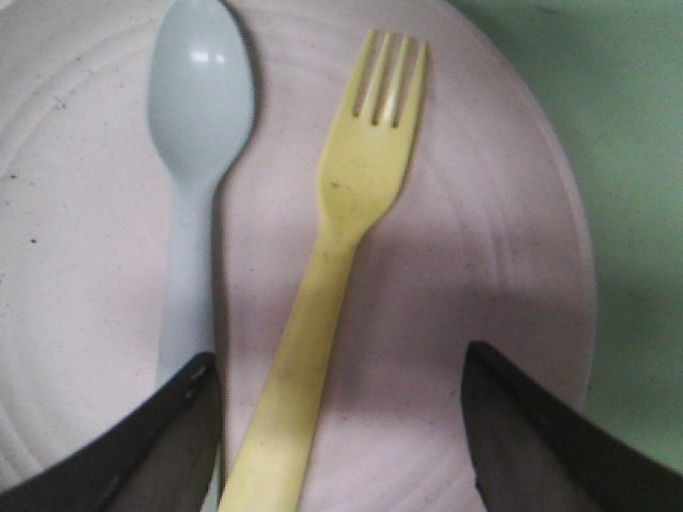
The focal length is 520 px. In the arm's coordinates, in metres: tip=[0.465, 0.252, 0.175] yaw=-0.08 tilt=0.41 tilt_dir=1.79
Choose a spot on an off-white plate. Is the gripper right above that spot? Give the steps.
Off-white plate: at (480, 253)
Where the gripper would land: (368, 353)
Offset right in the picture ≈ 0.034 m
Offset up in the picture ≈ 0.030 m
Picture right, in the arm's axes = (cos(yaw), sin(yaw)) = (cos(-0.08), sin(-0.08)) = (0.997, -0.080)
Picture up, in the arm's axes = (-sin(yaw), cos(yaw)) = (0.080, 0.997)
Move = offset right × picture right + offset up × picture up = 0.034 × (0.997, -0.080) + 0.030 × (0.080, 0.997) = (0.036, 0.027) m
Target = tip + move = (0.465, 0.252) + (0.036, 0.027) = (0.501, 0.279) m
Distance to move = √(0.036² + 0.027²) = 0.045 m
Lined up (within 0.02 m)? 0.045 ≥ 0.02, so no
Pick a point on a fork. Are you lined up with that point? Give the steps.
Fork: at (366, 155)
Where the gripper would land: (368, 353)
Offset right in the picture ≈ 0.001 m
Offset up in the picture ≈ 0.059 m
Picture right, in the arm's axes = (cos(yaw), sin(yaw)) = (cos(-0.08), sin(-0.08)) = (0.997, -0.080)
Picture up, in the arm's axes = (-sin(yaw), cos(yaw)) = (0.080, 0.997)
Move = offset right × picture right + offset up × picture up = 0.001 × (0.997, -0.080) + 0.059 × (0.080, 0.997) = (0.006, 0.059) m
Target = tip + move = (0.465, 0.252) + (0.006, 0.059) = (0.471, 0.311) m
Distance to move = √(0.006² + 0.059²) = 0.059 m
Lined up (within 0.02 m)? 0.059 ≥ 0.02, so no
